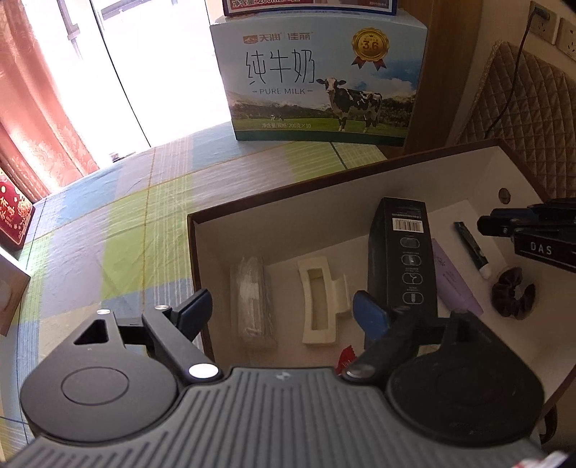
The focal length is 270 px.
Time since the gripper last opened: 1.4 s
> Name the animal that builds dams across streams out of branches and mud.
The beaver
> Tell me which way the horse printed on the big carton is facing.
The animal printed on the big carton is a black-and-white cow, not a horse.
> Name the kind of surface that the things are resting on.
A table with a checked cloth
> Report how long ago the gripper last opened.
The gripper last opened 1.4 s ago.
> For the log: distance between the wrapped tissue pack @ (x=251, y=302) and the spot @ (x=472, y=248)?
Best guess: 26.6 centimeters.
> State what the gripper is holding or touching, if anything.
The gripper doesn't appear to be holding anything; its two black jaws are apart.
